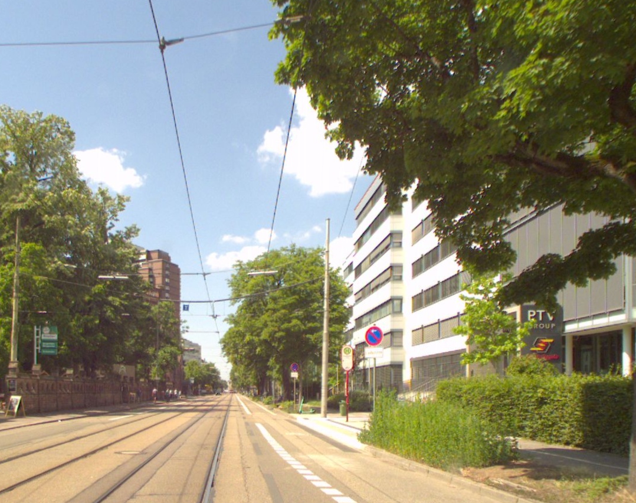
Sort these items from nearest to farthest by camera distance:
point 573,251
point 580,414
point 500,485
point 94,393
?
1. point 500,485
2. point 573,251
3. point 580,414
4. point 94,393

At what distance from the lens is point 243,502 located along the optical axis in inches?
285

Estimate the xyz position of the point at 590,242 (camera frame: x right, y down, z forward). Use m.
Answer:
(4.60, -0.02, 11.51)

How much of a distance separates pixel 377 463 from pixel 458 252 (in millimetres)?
4848

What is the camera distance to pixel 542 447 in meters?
15.8

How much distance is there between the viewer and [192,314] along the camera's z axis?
102ft

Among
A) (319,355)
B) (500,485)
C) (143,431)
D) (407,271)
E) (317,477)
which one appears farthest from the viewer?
(407,271)

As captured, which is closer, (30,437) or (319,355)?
(30,437)

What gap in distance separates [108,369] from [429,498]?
56.6 m

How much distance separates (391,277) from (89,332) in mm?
29329

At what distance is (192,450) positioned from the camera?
544 inches

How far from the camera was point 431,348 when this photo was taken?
5047cm

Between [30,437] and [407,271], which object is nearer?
[30,437]

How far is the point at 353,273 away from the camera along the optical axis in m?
83.5

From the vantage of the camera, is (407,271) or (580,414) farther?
(407,271)

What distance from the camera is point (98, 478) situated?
28.9ft

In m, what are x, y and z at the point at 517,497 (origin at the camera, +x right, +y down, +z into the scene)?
(2.76, 3.41, 8.22)

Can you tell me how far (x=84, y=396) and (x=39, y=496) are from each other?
36248 mm

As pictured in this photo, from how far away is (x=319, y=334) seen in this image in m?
38.5

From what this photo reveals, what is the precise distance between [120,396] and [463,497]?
5041 cm

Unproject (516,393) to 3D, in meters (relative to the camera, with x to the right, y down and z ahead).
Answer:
(5.85, 4.30, 18.37)

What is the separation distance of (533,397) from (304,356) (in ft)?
79.0

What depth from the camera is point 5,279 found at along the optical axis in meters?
32.1
